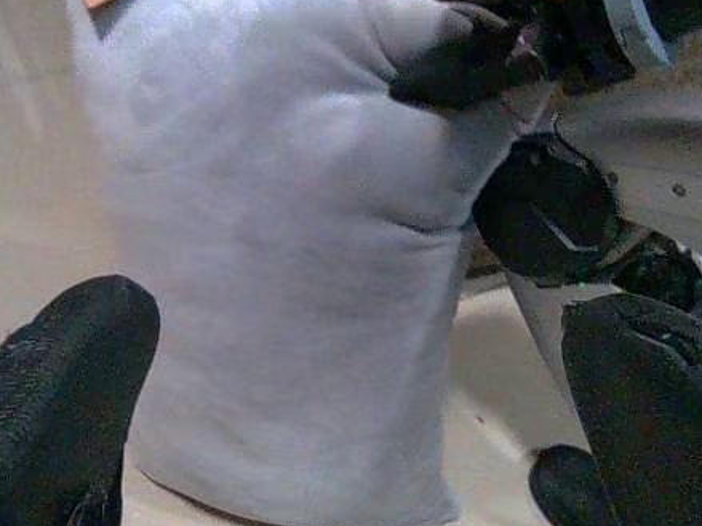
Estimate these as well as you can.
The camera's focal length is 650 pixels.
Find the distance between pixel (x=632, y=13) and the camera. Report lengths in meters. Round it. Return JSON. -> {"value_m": 0.25}
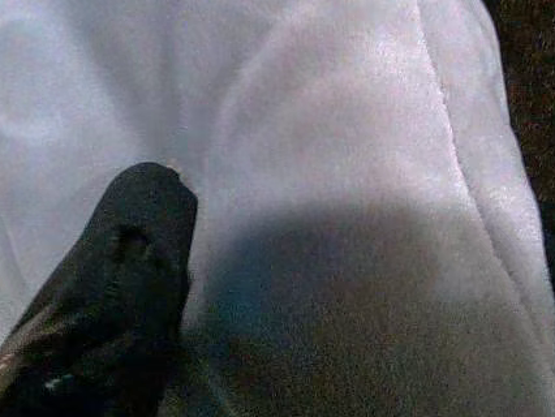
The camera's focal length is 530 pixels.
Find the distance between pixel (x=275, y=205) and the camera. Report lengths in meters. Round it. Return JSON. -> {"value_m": 0.07}
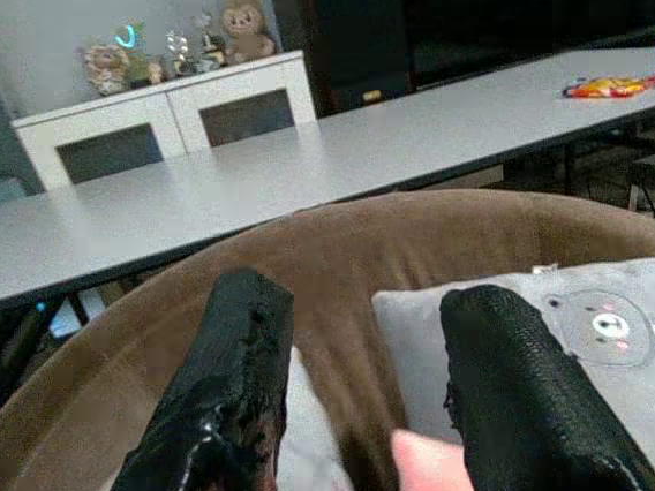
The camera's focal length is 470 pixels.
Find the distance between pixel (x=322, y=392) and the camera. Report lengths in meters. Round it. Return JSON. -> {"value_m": 0.48}
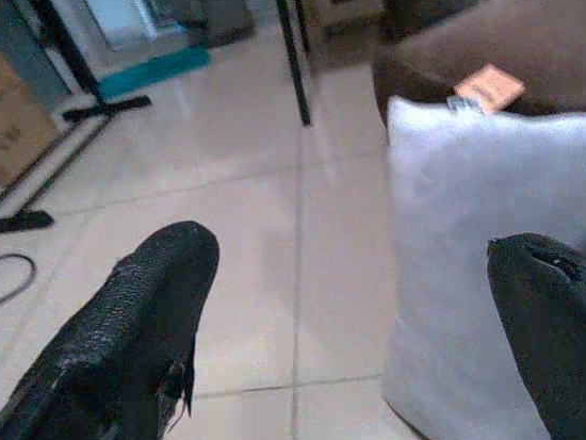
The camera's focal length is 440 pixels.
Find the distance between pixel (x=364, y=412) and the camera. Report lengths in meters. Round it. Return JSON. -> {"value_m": 0.59}
